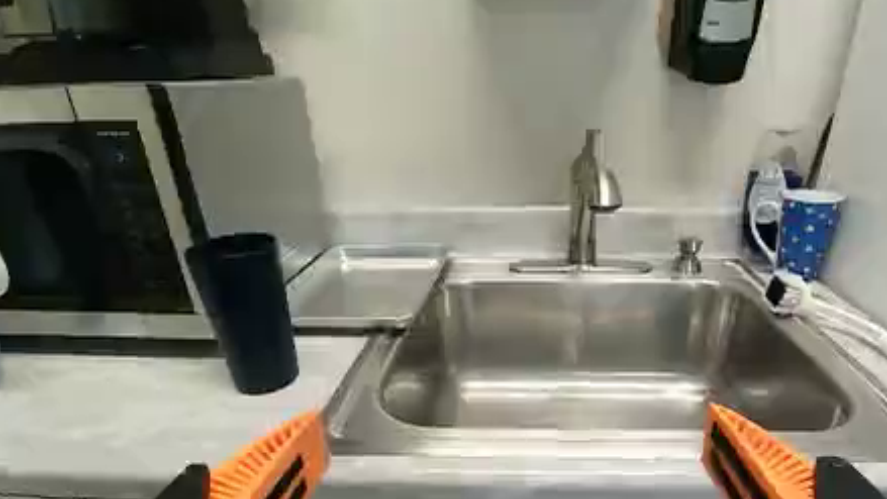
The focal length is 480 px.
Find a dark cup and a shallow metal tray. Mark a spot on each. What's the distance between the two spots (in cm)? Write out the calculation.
Dark cup: pixel (247, 314), depth ≈ 47.5 cm
Shallow metal tray: pixel (366, 263), depth ≈ 86.3 cm
Gap across the image ≈ 8.8 cm
Depth gap = 86.3 − 47.5 = 38.8 cm
Distance = √(gap across the image² + depth gap²) = √(8.8² + 38.8²) = 39.8 cm
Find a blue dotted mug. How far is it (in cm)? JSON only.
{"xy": [809, 231], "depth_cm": 72.6}
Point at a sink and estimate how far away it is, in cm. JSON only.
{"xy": [603, 362], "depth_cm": 82.8}
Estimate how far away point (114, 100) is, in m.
0.454
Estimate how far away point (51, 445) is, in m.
0.446
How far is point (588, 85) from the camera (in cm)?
80.7
